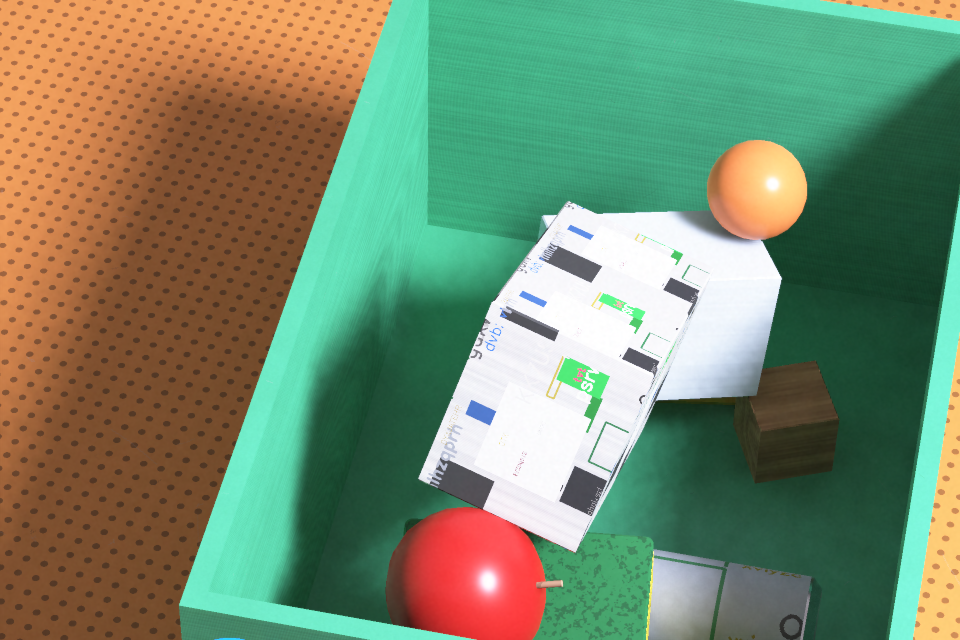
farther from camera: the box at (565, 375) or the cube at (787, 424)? cube
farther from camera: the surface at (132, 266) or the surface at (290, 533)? surface at (132, 266)
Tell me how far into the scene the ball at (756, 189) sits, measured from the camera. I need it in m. 1.36
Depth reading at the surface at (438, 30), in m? 1.44
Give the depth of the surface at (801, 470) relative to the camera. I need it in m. 1.42
